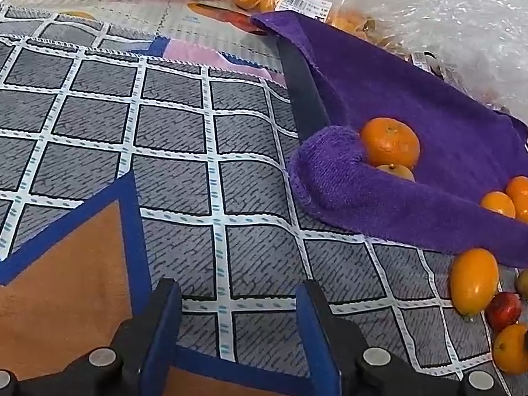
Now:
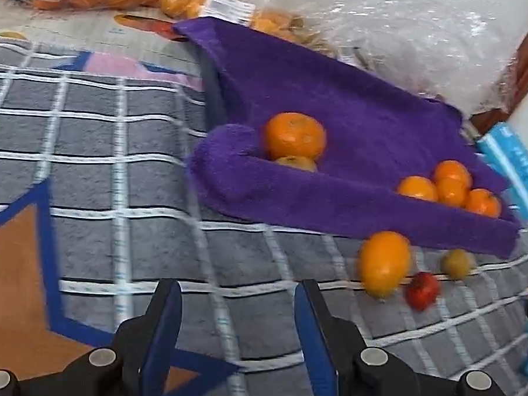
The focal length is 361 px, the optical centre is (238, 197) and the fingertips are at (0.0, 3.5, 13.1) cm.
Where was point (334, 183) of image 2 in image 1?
[436, 195]
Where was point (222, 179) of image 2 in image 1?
[328, 186]
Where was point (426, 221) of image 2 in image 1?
[507, 238]
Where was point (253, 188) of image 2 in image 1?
[358, 197]
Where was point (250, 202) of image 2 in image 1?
[354, 211]
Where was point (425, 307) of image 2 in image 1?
[504, 328]
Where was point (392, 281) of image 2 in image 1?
[482, 300]
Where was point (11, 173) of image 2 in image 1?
[85, 164]
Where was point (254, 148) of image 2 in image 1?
[362, 154]
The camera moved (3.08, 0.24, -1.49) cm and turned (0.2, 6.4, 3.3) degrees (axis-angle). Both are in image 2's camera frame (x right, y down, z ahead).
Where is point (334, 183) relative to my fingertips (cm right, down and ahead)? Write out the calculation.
In image 1: (436, 195)
Lens distortion: too large to triangulate
Depth by eye ≈ 19.3 cm
Right of the camera = (x - centre x) × depth / focal length = (334 - 238) × 19.3 / 361 = 5.1 cm
Down from the camera = (y - centre y) × depth / focal length = (183 - 197) × 19.3 / 361 = -0.7 cm
From the fingertips = (right, down, depth) - fingertips = (5.1, -0.7, 19.3) - (0.0, 3.5, 13.1) = (5.1, -4.2, 6.2) cm
Between the fingers? no
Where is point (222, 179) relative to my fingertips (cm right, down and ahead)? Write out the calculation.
In image 1: (328, 186)
Lens distortion: small
Corrected for the turn = (328, 186) rotated by (-0.2, -6.4, -3.3) degrees = (285, 184)
Parallax in x = 285 - 222 = 63 px
Pixels from centre = 285 - 238 = 47 px
Depth = (focal length × move right - pixels from centre × move ahead) / parallax = (361 × 3.08 - 47 × (-1.49)) / 63 = (1111.88 - (-70.03)) / 63 = 1181.91 / 63 = 18.8 cm
Right of the camera = (x - centre x) × depth / focal length = (222 - 238) × 18.8 / 361 = -0.8 cm
Down from the camera = (y - centre y) × depth / focal length = (179 - 197) × 18.8 / 361 = -0.9 cm
From the fingertips = (right, down, depth) - fingertips = (-0.8, -0.9, 18.8) - (0.0, 3.5, 13.1) = (-0.8, -4.4, 5.7) cm
Between the fingers? no
